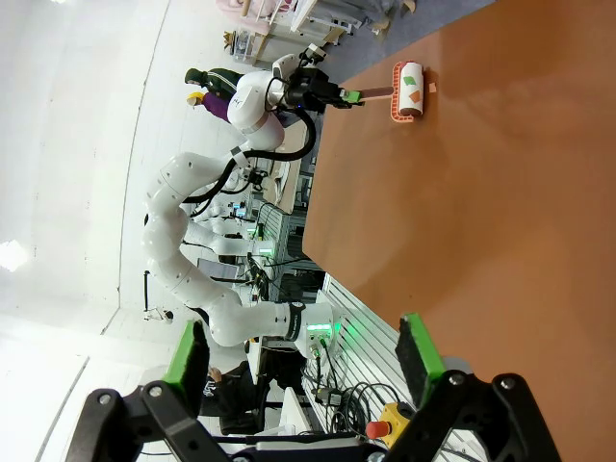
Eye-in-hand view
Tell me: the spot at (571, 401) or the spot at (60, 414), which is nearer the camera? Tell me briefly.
The spot at (571, 401) is the nearer one.
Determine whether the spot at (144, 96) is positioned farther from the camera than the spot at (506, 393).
yep
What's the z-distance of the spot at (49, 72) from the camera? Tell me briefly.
3.07 m.
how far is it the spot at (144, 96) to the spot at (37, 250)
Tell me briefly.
It's about 2.37 m.
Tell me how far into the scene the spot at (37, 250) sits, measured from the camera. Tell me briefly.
Around 3.46 m.
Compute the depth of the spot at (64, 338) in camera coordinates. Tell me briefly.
Close to 3.17 m.
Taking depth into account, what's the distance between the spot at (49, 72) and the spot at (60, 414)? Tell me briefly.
Around 3.80 m, point to point.
